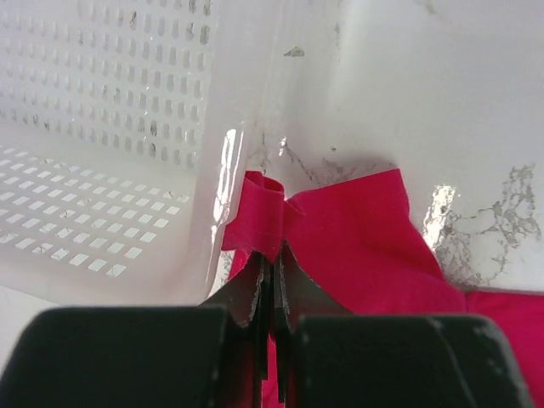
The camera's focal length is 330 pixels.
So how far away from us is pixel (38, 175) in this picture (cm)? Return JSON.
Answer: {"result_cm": 21.8}
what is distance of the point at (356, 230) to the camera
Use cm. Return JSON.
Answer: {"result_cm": 21.0}
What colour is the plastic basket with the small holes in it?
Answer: White
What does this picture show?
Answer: A black two-fingered gripper is pinching a piece of cloth beside a perforated plastic basket on a scuffed, pale surface.
